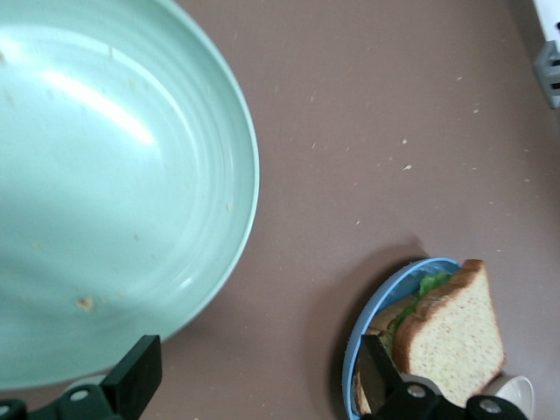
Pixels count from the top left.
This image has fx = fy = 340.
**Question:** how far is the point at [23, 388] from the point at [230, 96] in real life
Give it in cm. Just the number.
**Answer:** 19.2

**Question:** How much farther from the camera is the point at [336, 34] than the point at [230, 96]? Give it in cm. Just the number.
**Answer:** 5.3

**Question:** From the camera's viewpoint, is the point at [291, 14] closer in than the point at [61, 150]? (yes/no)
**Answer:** no

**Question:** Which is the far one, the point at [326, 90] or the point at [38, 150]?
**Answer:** point at [326, 90]

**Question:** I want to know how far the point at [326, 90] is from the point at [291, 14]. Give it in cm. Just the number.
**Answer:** 5.5

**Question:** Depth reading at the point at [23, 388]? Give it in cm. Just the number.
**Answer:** 17.8

